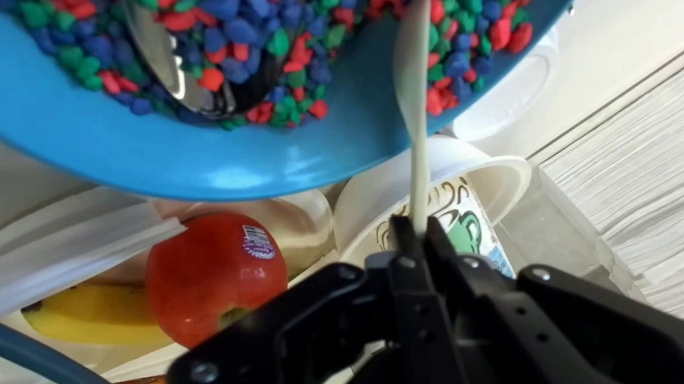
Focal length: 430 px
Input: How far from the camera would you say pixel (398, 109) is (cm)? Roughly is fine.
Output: Depth: 16 centimetres.
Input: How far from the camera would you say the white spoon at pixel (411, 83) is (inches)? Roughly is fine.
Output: It's 6 inches away.
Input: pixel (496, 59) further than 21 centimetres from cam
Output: Nope
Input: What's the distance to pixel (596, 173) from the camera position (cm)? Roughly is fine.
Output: Close to 39 centimetres.
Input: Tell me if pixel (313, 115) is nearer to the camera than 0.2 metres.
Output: Yep
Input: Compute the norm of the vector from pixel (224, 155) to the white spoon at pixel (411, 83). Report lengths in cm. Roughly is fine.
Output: approx 7 centimetres
